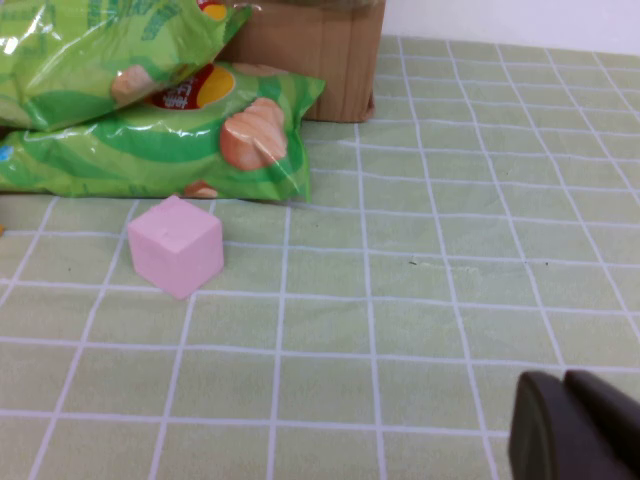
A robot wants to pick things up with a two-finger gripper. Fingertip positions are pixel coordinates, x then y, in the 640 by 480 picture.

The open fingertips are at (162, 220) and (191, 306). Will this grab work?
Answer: No

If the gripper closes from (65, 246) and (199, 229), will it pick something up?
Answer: No

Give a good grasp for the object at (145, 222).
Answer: [[109, 268], [245, 251]]

